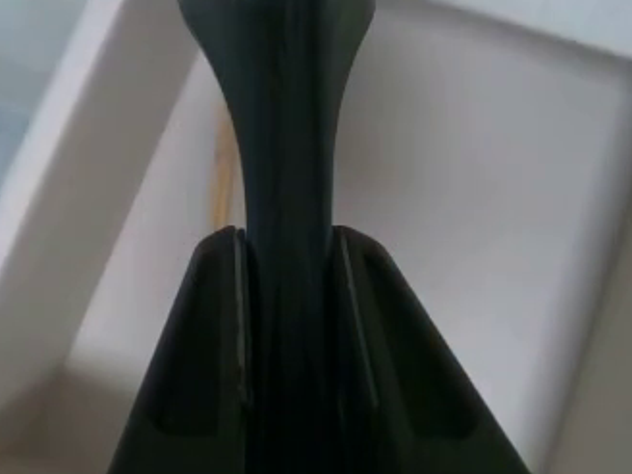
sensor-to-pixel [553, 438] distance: 39.9 cm
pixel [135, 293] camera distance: 42.8 cm
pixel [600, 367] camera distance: 38.0 cm
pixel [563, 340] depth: 42.8 cm
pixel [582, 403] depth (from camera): 38.3 cm
